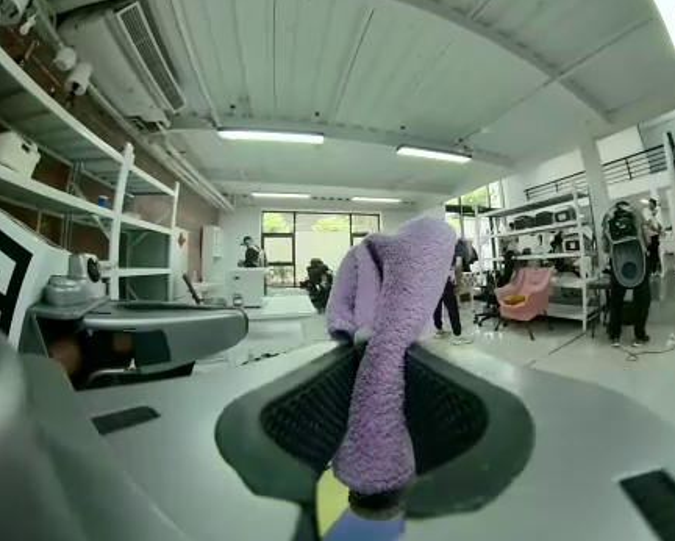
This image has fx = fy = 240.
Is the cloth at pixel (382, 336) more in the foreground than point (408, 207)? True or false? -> true
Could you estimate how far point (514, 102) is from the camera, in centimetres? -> 189.2 cm
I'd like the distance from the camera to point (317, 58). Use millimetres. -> 1716 mm
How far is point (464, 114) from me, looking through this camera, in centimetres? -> 236.7 cm
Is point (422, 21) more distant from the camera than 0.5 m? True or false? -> true
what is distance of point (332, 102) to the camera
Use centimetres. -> 240.4 cm
